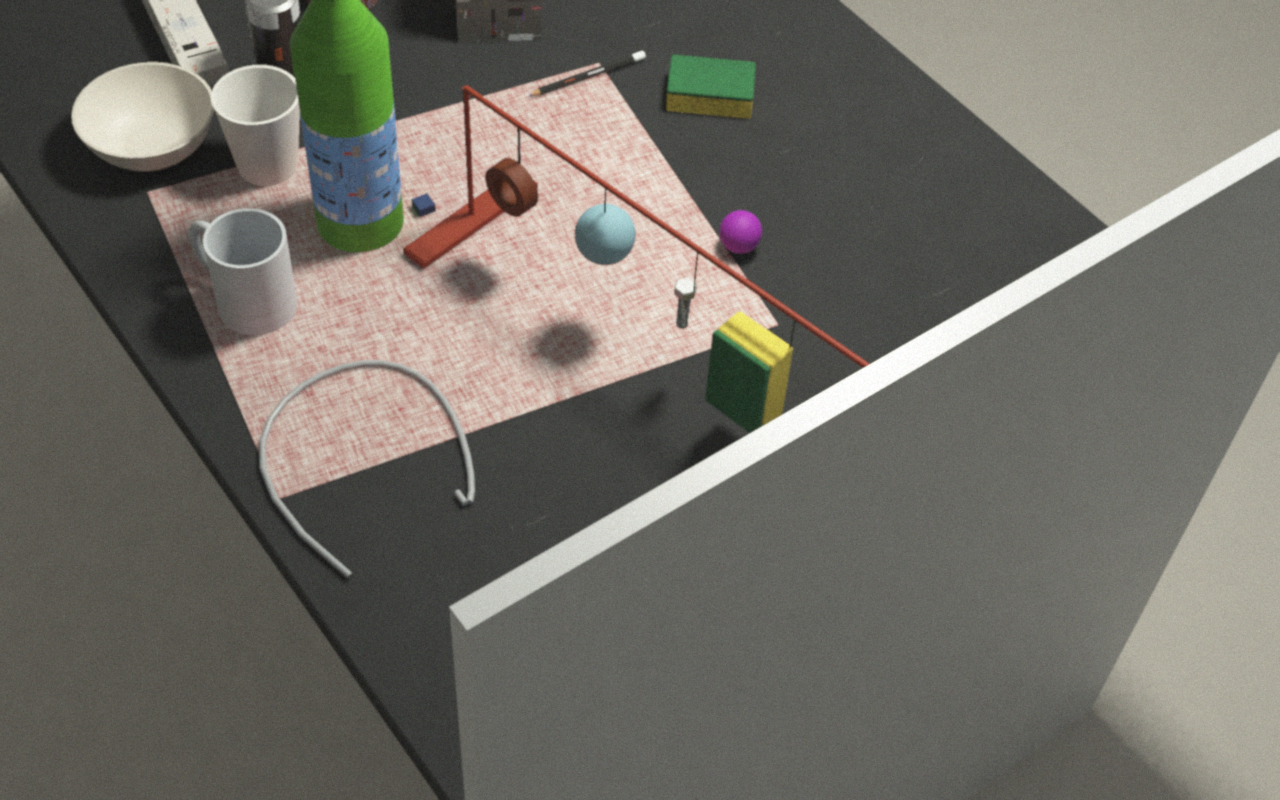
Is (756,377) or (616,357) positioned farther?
(616,357)

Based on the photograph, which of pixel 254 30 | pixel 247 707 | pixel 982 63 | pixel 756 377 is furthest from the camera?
pixel 982 63

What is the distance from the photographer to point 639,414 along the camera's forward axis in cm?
161.4

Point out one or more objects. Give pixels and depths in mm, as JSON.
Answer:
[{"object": "sponge", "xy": [710, 86], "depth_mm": 1853}]

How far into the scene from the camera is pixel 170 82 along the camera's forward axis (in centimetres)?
181.5

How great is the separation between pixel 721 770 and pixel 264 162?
75.6 cm

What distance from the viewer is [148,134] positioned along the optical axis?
5.932 ft

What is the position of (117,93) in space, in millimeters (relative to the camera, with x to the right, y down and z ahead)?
(-547, -321, 1807)

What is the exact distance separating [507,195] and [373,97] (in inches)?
6.35

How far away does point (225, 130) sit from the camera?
1716mm

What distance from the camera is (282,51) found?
178.5 cm

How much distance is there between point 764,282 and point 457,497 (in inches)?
15.63

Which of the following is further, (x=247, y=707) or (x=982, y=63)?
(x=982, y=63)

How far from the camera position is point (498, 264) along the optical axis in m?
1.721

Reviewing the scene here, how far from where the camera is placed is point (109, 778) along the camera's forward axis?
7.035 feet

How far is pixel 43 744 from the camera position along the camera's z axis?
2169 millimetres

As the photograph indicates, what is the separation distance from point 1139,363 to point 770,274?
0.409 m

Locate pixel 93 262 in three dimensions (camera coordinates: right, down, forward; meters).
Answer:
(-0.538, -0.135, 1.700)
